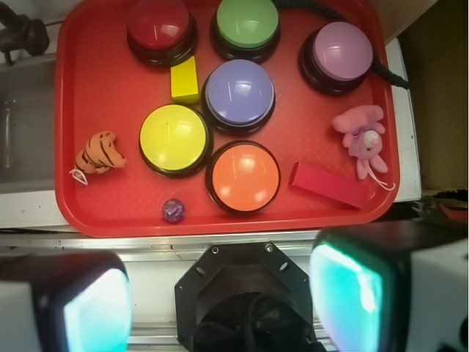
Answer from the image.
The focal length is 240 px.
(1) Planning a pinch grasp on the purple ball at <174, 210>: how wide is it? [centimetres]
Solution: approx. 2.4 cm
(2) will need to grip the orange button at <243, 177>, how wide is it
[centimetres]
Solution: approx. 7.9 cm
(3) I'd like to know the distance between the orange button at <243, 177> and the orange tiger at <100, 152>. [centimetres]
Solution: approx. 15.1 cm
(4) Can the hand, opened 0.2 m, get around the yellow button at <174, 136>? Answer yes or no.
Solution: yes
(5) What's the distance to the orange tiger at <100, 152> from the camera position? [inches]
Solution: approx. 9.7 in
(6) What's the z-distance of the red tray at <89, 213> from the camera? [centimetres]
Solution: approx. 28.3 cm
